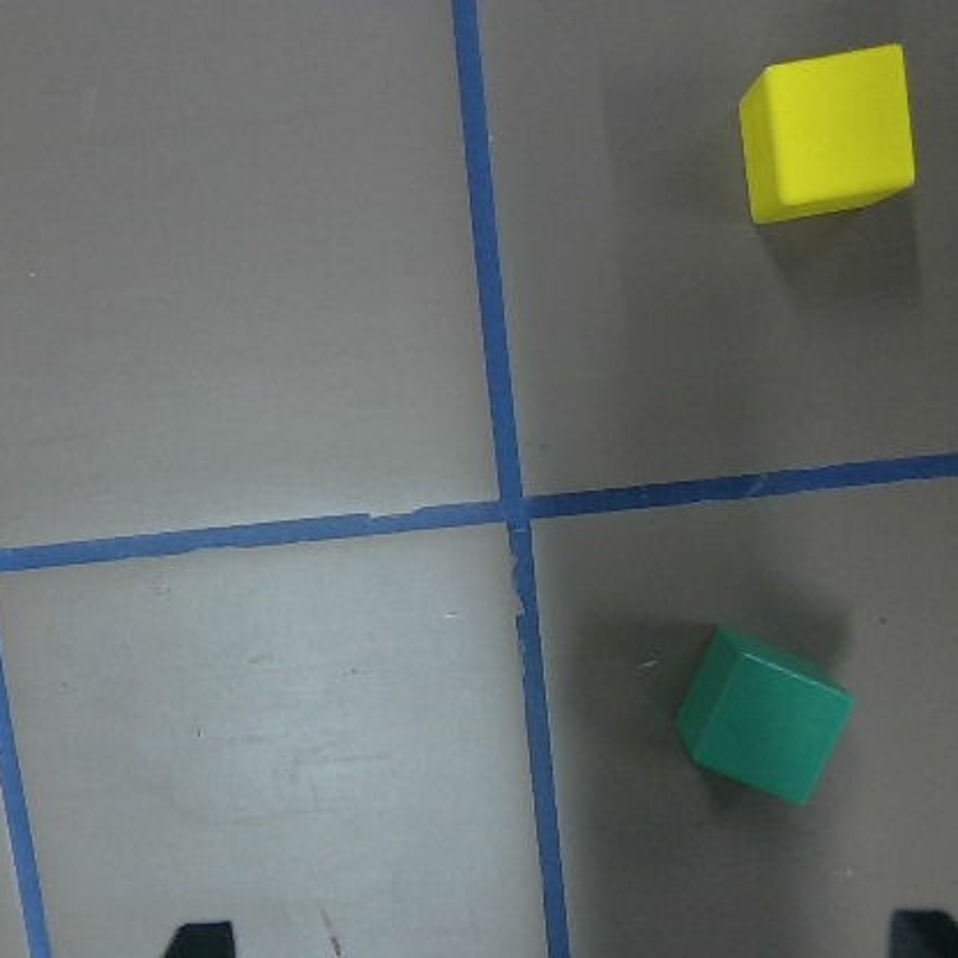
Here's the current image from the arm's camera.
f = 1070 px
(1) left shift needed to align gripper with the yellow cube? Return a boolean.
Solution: false
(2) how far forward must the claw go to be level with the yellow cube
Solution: 248 mm
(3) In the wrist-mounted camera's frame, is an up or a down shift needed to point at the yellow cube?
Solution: up
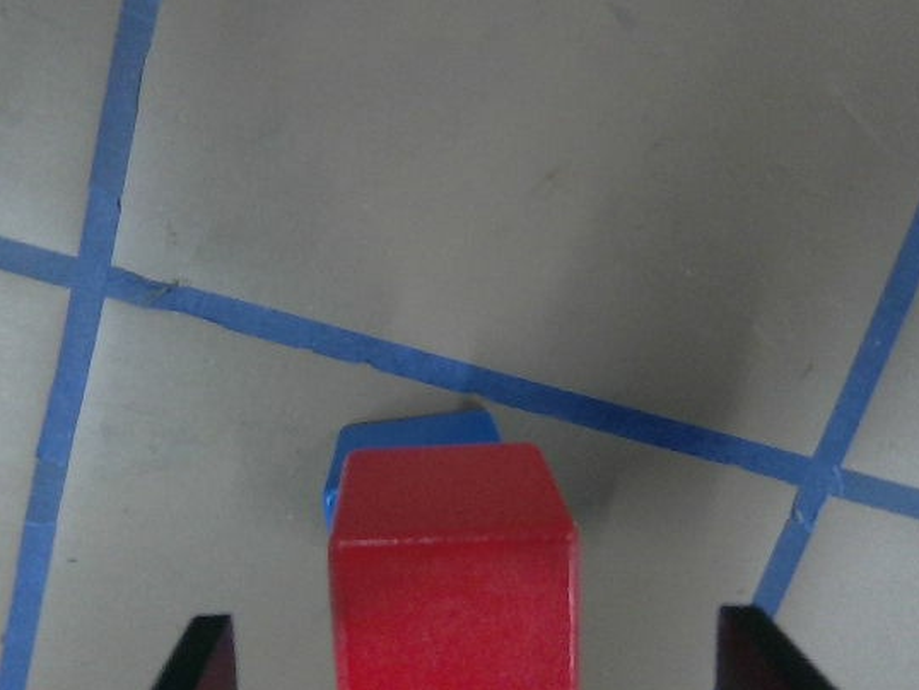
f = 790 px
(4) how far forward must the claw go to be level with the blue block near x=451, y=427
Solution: 80 mm
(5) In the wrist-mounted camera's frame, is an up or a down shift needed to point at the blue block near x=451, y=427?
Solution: up
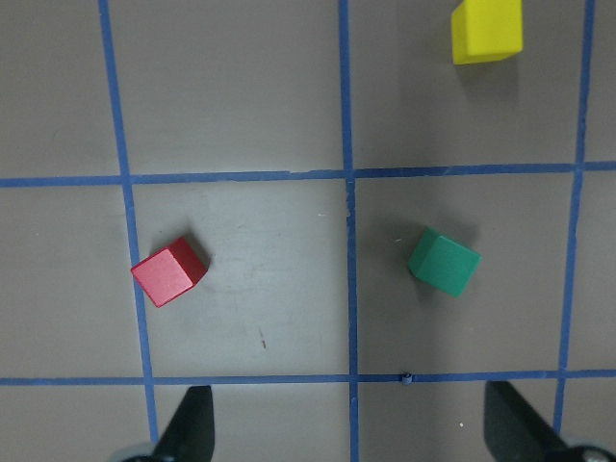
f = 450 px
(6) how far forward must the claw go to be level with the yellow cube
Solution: 264 mm
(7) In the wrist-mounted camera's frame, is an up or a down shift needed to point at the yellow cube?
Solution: up
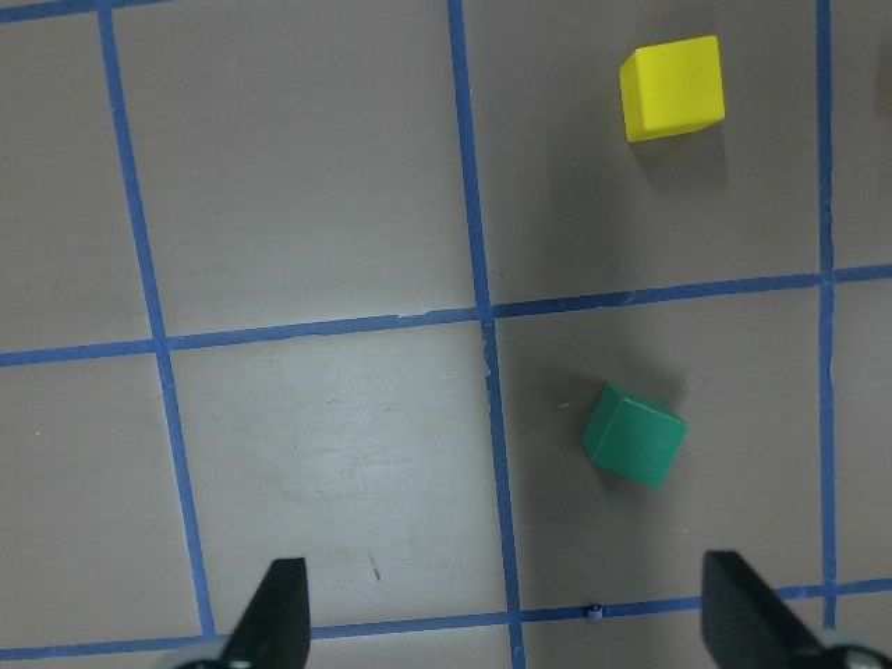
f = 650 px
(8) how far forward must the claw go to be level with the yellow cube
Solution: 254 mm
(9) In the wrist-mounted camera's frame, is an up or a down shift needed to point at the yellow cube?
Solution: up
